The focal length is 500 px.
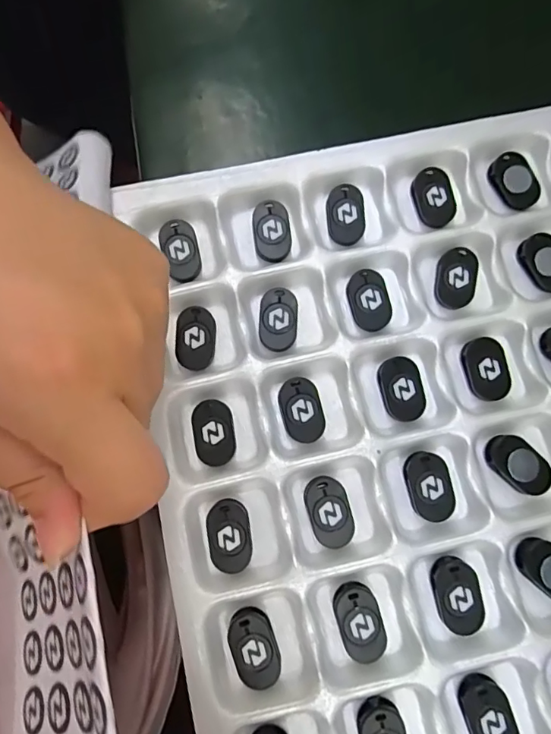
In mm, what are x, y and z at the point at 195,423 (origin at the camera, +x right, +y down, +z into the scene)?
(-35, 25, 220)

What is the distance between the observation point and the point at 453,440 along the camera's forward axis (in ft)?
0.725

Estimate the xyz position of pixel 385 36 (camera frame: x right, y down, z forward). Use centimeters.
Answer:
(11.8, -35.7, 53.5)

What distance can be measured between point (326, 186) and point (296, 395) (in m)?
0.107

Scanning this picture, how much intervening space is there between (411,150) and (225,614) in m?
0.231

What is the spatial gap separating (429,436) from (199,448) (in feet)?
0.329

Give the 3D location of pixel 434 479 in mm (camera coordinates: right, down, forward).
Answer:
(68, 48, 217)

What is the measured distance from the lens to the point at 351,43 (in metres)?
0.542

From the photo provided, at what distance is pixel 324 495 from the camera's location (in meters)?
0.214

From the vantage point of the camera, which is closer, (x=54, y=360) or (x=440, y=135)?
(x=54, y=360)

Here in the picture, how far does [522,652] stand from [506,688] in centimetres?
2.2

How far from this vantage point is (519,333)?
0.767ft

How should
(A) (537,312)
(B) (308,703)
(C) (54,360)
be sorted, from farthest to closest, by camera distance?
(A) (537,312) → (B) (308,703) → (C) (54,360)

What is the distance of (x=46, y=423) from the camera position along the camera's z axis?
0.381ft

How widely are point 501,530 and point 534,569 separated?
0.071ft

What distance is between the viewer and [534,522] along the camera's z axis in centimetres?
21.2

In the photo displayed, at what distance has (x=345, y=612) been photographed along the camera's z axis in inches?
8.05

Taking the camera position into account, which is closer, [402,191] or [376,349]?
[376,349]

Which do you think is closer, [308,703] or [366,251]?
[308,703]

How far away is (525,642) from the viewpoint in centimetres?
20.2

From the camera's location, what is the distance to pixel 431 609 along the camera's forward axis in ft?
0.705

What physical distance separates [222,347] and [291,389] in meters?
0.040

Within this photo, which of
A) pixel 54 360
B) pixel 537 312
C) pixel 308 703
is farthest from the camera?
pixel 537 312
